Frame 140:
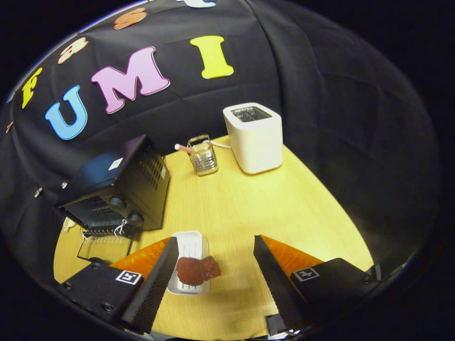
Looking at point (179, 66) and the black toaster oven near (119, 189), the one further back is point (179, 66).
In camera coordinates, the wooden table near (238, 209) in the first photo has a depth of 34.7 cm.
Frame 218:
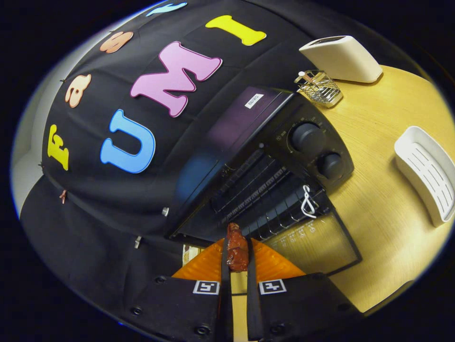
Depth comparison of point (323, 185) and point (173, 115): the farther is point (173, 115).
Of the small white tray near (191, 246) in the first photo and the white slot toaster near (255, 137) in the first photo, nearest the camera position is the small white tray.
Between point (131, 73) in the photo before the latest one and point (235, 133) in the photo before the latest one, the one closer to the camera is point (235, 133) in the photo before the latest one.
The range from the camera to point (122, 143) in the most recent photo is 64.0 cm.
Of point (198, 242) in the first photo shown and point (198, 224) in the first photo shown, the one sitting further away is point (198, 224) in the first photo shown.
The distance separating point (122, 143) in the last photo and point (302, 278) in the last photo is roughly 84.5 cm.
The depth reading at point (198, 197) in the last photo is 19.8 cm.
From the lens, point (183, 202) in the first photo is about 40.0 cm away.
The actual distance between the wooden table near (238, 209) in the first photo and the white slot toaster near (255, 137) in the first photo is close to 19.1 cm.
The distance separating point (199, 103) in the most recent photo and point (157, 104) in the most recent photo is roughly 19.1 cm.
